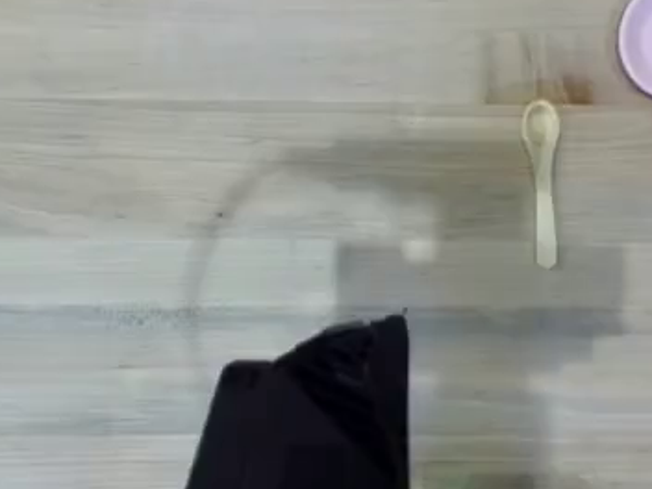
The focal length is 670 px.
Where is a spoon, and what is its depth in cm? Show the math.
Position in the image: (539, 117)
Edge pixels: (537, 260), (541, 100)
Apparent span = sqrt((541 - 537)^2 + (260 - 100)^2) = 160 px
Real span: about 10.6 cm
Distance = focal length * real span / apparent span = 670 * 10.6 / 160 = 44.4 cm
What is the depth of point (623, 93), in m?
0.449
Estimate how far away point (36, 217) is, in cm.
45.3
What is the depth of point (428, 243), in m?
0.460
